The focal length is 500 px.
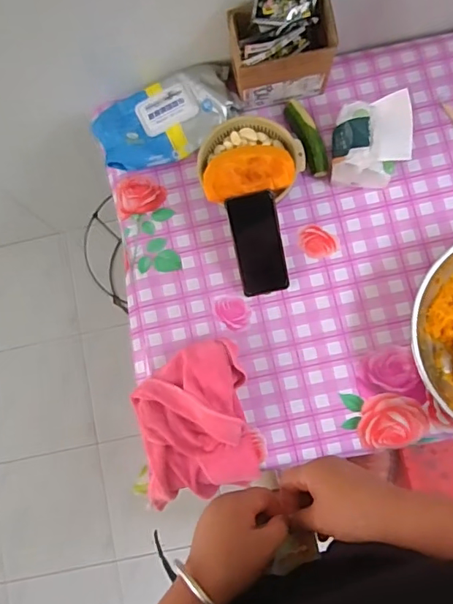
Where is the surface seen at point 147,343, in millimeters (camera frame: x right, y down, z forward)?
(-128, 67, 813)

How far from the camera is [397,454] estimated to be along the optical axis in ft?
3.266

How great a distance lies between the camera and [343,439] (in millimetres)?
772

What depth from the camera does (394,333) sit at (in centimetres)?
79.4

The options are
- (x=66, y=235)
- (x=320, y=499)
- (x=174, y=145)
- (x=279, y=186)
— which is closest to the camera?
(x=320, y=499)

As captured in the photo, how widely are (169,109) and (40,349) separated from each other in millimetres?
833

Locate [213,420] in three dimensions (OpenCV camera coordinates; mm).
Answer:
(-19, 177, 744)

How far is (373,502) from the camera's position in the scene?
0.417 metres

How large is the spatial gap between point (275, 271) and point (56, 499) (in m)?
0.923

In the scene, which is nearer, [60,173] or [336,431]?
[336,431]

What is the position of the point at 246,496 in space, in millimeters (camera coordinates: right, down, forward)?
(19, 183, 469)

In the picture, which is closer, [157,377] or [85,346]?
[157,377]

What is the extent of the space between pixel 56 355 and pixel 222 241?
2.520 ft

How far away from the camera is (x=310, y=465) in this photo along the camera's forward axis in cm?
46.9

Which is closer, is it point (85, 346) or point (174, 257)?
point (174, 257)

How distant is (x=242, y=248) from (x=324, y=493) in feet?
1.371

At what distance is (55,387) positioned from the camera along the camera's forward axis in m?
1.360

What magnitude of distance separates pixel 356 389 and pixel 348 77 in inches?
20.57

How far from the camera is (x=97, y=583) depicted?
127.3 cm

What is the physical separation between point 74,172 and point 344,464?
1130 millimetres

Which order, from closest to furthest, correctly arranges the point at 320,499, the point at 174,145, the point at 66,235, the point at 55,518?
the point at 320,499 < the point at 174,145 < the point at 55,518 < the point at 66,235

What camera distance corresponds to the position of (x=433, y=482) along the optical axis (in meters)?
0.970

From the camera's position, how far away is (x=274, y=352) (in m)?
0.799
